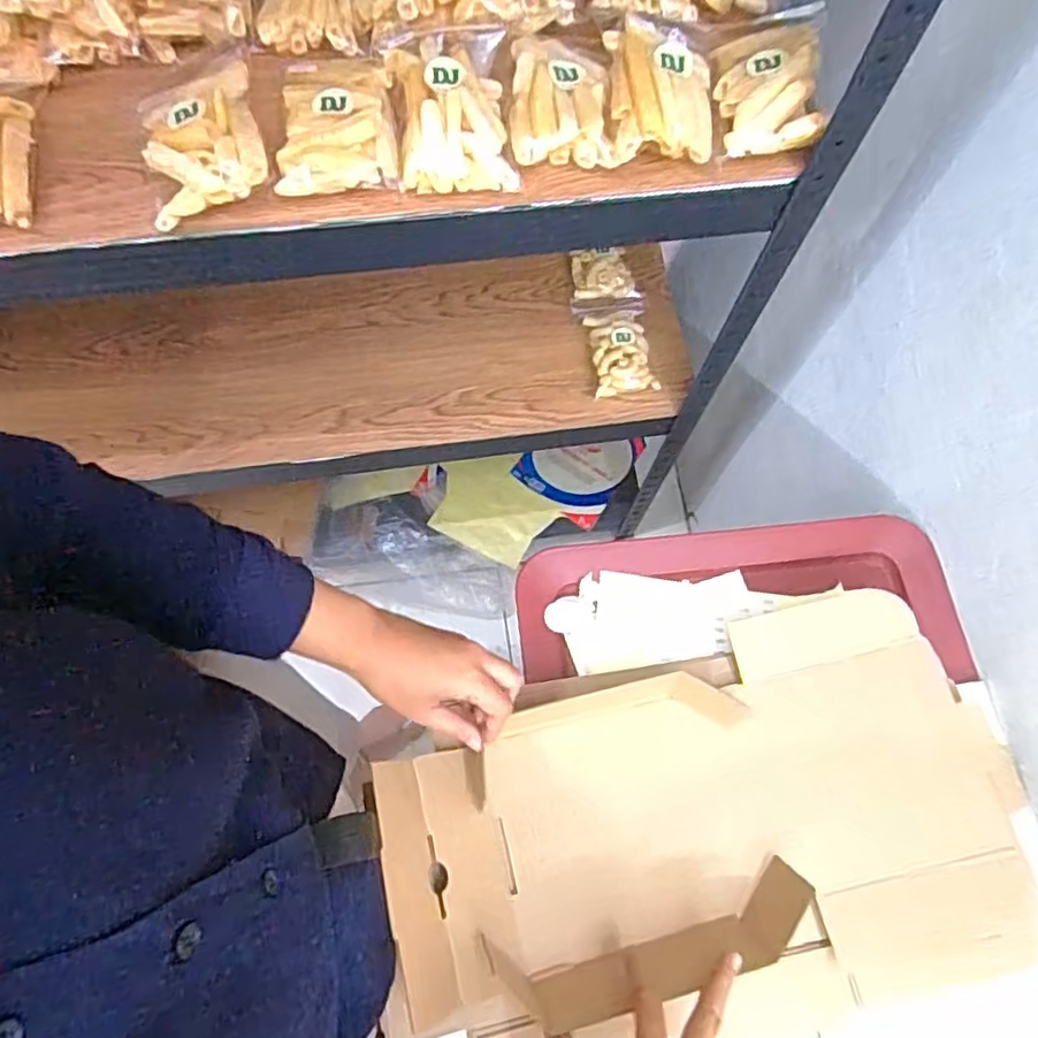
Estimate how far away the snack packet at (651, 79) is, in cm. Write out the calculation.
Edges: (628, 12), (628, 161)
Physical size ≈ 10.7 cm
Size in the image = 161 - 12 = 149 px
Focal length ≈ 690 px
Distance = focal length * physical size / size in the image = 690 * 10.7 / 149 = 49.6 cm
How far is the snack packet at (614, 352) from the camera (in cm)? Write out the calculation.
Edges: (610, 306), (630, 394)
Physical size ≈ 11.3 cm
Size in the image = sqrt((630 - 610)^2 + (394 - 306)^2) = 90 px
Distance = focal length * physical size / size in the image = 690 * 11.3 / 90 = 86.6 cm
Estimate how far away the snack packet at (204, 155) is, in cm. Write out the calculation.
Edges: (211, 65), (242, 200)
Physical size ≈ 9.8 cm
Size in the image = sqrt((242 - 211)^2 + (200 - 65)^2) = 139 px
Distance = focal length * physical size / size in the image = 690 * 9.8 / 139 = 48.6 cm
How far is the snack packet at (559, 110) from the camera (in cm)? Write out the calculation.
Edges: (553, 38), (553, 165)
Physical size ≈ 9.3 cm
Size in the image = 165 - 38 = 127 px
Distance = focal length * physical size / size in the image = 690 * 9.3 / 127 = 50.5 cm
